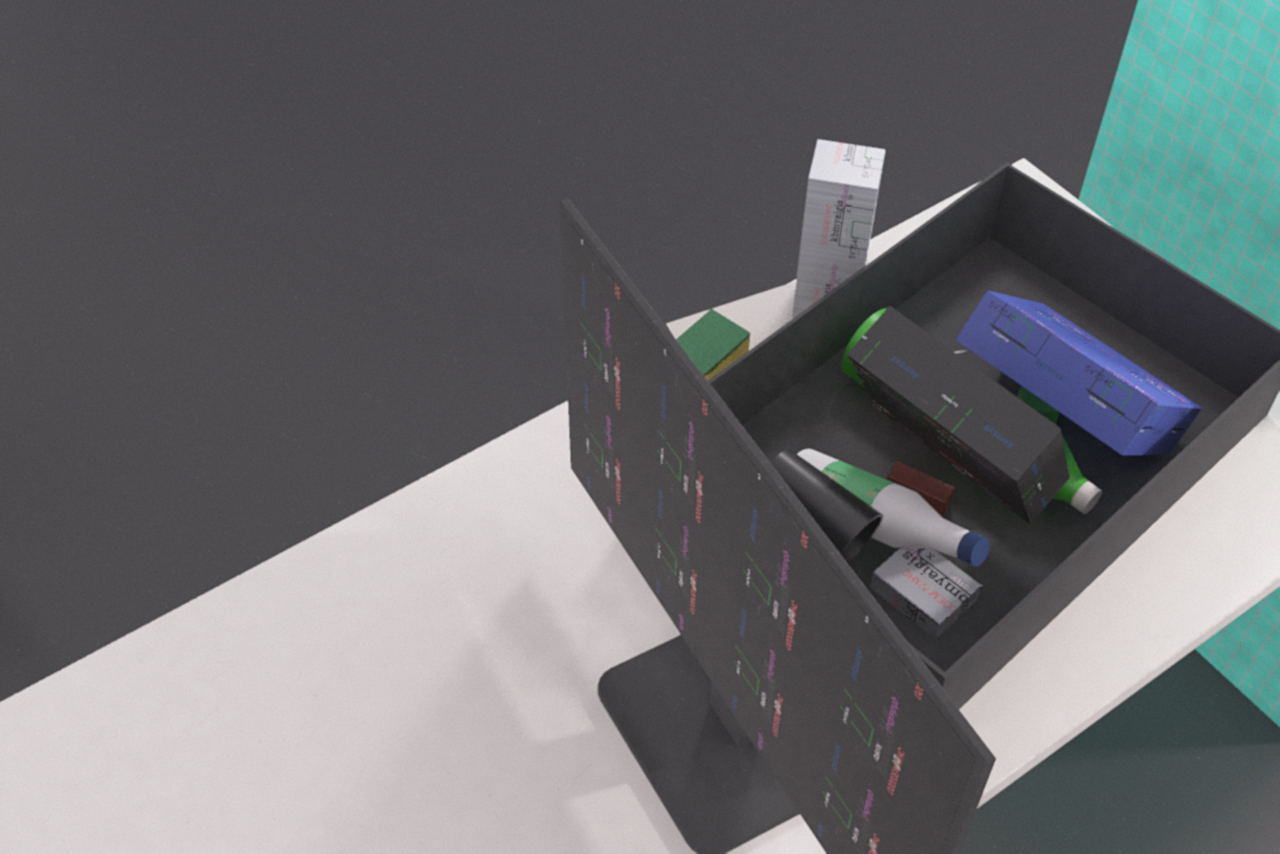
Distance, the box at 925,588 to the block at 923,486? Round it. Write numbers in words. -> thirteen centimetres
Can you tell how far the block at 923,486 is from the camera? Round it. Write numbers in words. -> one hundred sixty-seven centimetres
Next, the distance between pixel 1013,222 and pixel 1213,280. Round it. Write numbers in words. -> thirty-seven centimetres
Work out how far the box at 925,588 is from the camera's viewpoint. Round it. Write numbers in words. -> one hundred fifty-nine centimetres
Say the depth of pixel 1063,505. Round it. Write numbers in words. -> one hundred seventy centimetres
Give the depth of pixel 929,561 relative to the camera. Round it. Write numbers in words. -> one hundred sixty-one centimetres
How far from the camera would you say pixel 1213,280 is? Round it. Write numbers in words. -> two hundred eleven centimetres
